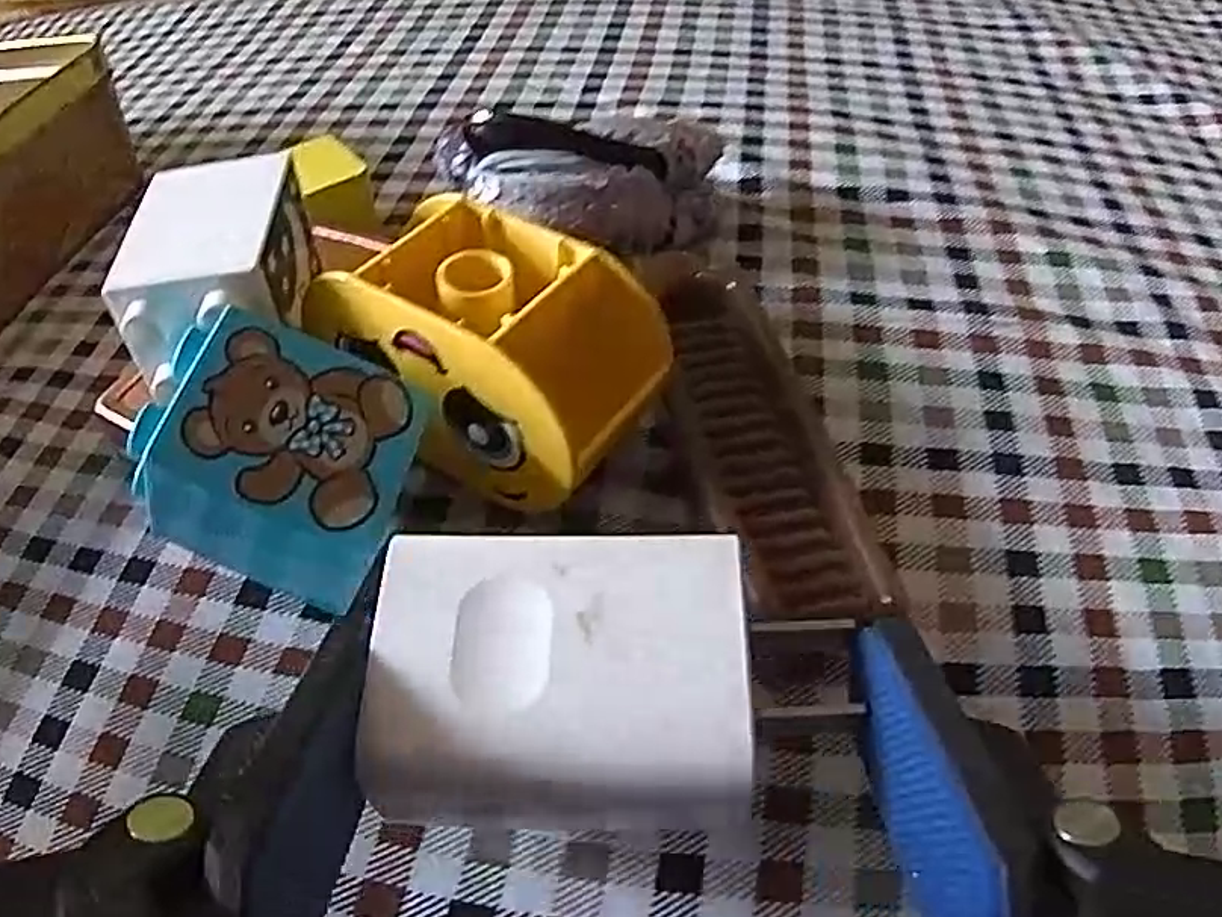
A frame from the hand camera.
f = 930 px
In the picture, would the bear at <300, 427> be moved right or left to get to the white cube at <551, 680>?
Answer:
right
Is the white cube at <551, 680> wider than 0.93 inches in width? Reply YES or NO.
Answer:
YES
To land on the bear, should the white cube at <551, 680> move up or down on screen?
Answer:
up
